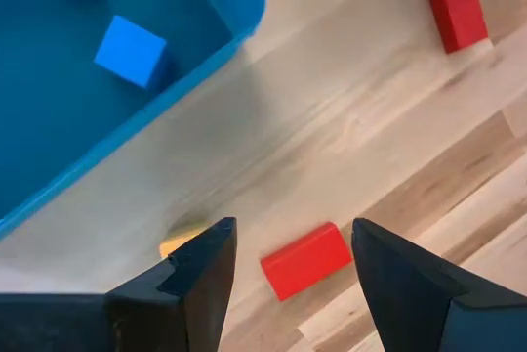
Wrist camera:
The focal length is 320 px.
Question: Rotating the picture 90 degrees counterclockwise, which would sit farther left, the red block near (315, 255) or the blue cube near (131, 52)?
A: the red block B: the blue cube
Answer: B

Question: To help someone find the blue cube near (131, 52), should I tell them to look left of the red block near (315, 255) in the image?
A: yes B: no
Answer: A

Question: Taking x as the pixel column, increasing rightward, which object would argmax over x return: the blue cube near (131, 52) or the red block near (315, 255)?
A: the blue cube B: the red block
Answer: B

